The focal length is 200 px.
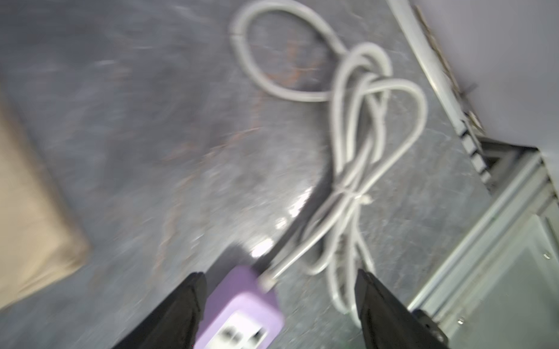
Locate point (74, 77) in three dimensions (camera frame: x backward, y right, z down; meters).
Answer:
(-0.125, -0.129, -0.057)

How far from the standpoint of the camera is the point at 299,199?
177 mm

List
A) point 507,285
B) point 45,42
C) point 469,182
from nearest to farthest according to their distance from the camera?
point 45,42
point 469,182
point 507,285

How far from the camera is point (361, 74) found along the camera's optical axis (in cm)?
15.3

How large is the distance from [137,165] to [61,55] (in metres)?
0.073

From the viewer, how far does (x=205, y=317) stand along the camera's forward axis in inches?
5.91

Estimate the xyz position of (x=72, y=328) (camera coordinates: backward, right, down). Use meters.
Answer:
(-0.148, -0.152, 0.105)

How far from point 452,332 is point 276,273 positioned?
0.265 metres

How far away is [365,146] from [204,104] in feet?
0.408

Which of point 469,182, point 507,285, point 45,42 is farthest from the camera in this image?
point 507,285

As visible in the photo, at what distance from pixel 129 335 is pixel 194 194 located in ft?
0.322

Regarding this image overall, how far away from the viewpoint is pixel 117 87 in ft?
0.431

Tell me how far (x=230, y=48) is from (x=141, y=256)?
15.8 cm

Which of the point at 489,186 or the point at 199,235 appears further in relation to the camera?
the point at 489,186

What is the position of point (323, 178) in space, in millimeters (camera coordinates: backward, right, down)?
(-180, 39, 3)

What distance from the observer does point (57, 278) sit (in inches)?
5.28

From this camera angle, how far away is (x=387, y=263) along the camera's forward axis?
215 millimetres

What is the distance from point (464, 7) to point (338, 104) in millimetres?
188

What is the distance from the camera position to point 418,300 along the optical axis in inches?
9.27

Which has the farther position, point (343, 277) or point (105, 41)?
point (343, 277)

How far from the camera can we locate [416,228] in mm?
218

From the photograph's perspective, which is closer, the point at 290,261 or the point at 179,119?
the point at 179,119

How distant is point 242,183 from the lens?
0.162m
